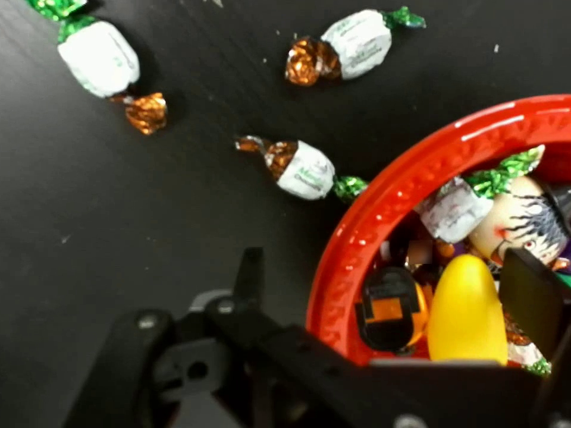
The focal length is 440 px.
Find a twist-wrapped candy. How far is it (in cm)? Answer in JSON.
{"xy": [299, 165], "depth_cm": 17.9}
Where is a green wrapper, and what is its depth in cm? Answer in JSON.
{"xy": [489, 182], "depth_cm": 16.2}
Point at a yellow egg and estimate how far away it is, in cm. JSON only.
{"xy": [466, 324], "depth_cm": 16.2}
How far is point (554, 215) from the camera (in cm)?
17.0
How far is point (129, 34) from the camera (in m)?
0.160
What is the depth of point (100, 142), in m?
0.174
